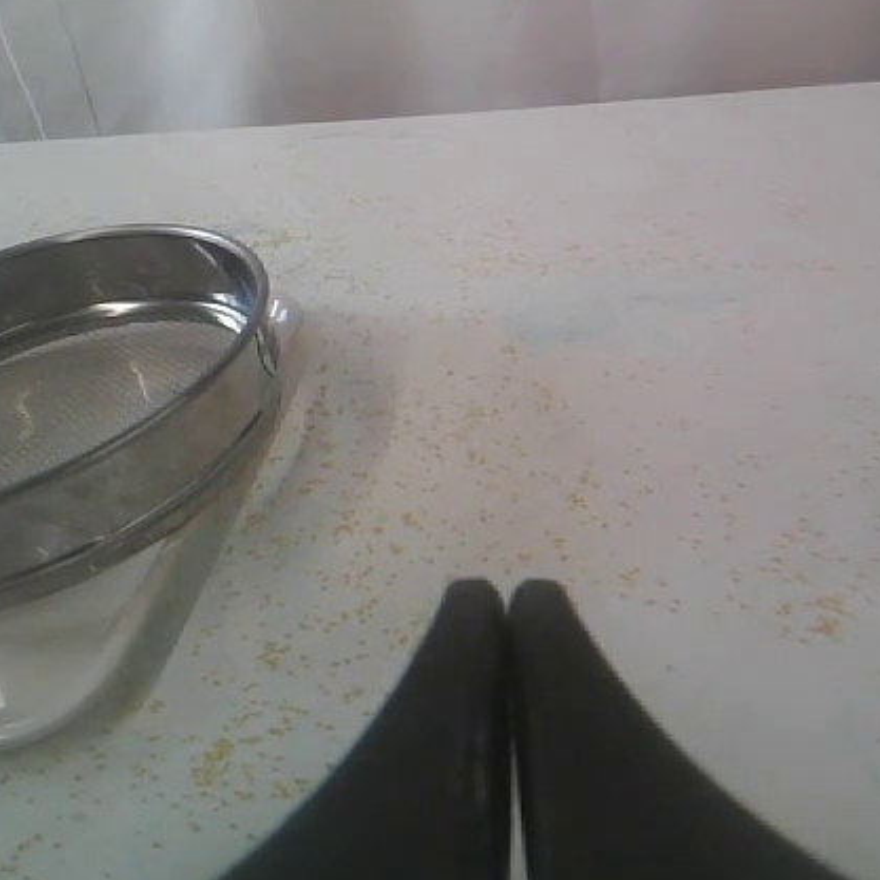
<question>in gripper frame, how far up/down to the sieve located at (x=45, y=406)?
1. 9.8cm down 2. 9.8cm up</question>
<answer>1</answer>
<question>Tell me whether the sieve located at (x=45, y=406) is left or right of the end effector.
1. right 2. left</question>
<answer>2</answer>
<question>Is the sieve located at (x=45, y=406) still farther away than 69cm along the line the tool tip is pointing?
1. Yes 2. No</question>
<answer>2</answer>
